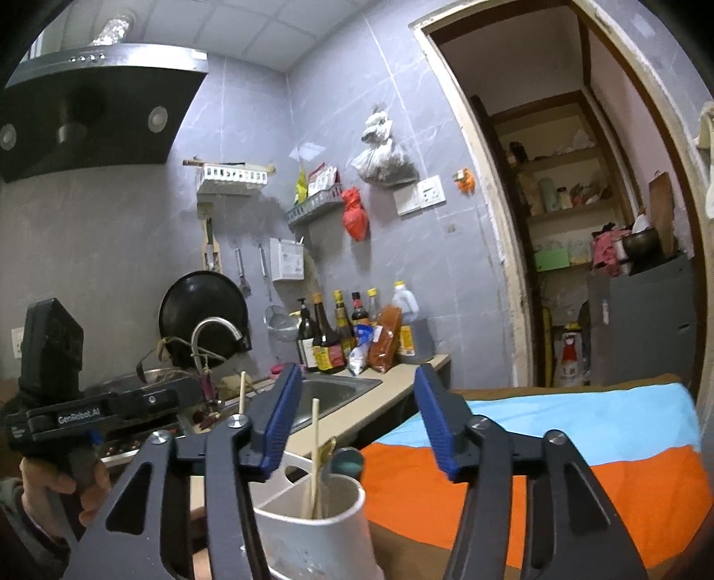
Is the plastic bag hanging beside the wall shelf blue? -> No, the bag hanging beside the wall shelf is red.
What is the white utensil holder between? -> The two gripper jaws
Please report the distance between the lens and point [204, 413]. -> 585 mm
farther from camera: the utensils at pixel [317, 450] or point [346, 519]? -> the utensils at pixel [317, 450]
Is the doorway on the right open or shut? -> The doorway is open, showing shelves inside.
